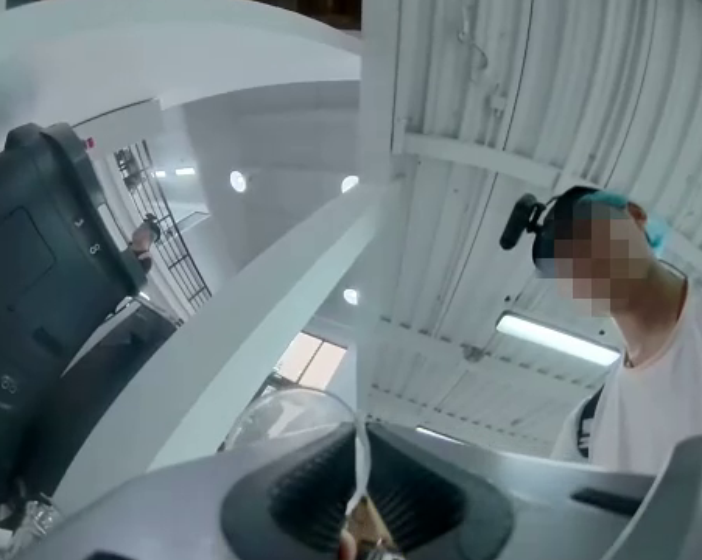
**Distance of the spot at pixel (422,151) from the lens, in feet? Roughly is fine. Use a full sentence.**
The spot at pixel (422,151) is at a depth of 4 ft.

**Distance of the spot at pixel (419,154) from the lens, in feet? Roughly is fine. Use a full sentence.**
The spot at pixel (419,154) is at a depth of 5 ft.

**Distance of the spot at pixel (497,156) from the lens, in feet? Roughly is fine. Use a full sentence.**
The spot at pixel (497,156) is at a depth of 4 ft.

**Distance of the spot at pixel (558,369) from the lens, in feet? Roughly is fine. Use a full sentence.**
The spot at pixel (558,369) is at a depth of 6 ft.

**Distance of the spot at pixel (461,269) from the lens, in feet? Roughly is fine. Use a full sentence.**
The spot at pixel (461,269) is at a depth of 6 ft.

